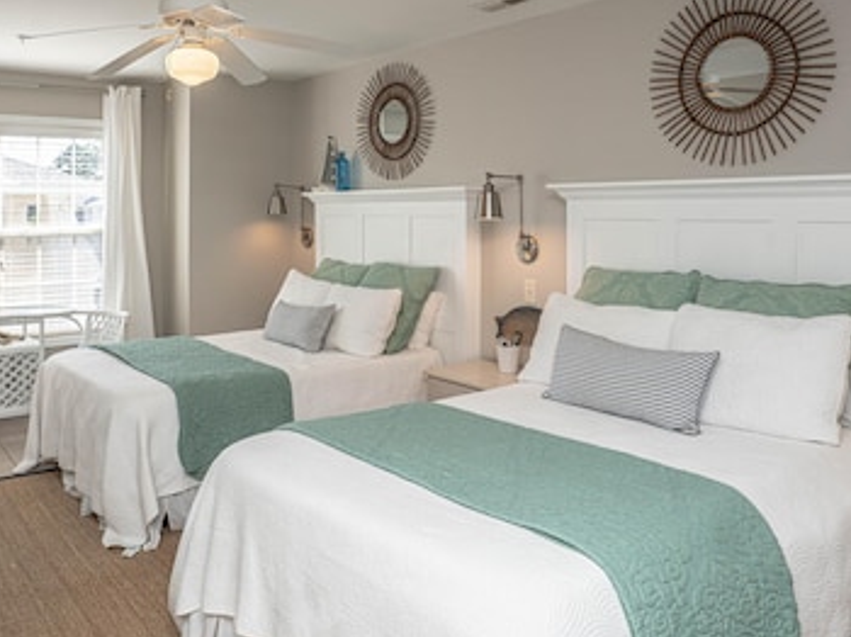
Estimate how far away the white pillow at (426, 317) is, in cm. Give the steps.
Edge pixels: (440, 291), (416, 349)
Physical size ≈ 35.2 cm
Size in pixels = √((440 − 416)² + (349 − 291)²) = 63 px
Focal length ≈ 810 px
Depth = focal length × physical size ÷ size in pixels = 810 × 35.2 ÷ 63 = 452.6 cm
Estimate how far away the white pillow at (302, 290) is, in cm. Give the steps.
Edge pixels: (277, 293), (330, 303)
Physical size ≈ 31.5 cm
Size in pixels = √((330 − 277)² + (303 − 293)²) = 54 px
Depth = focal length × physical size ÷ size in pixels = 810 × 31.5 ÷ 54 = 472.5 cm
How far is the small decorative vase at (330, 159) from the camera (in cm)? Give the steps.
Edge pixels: (334, 136), (327, 187)
Physical size ≈ 35.2 cm
Size in pixels = √((334 − 327)² + (187 − 136)²) = 51 px
Depth = focal length × physical size ÷ size in pixels = 810 × 35.2 ÷ 51 = 559.1 cm
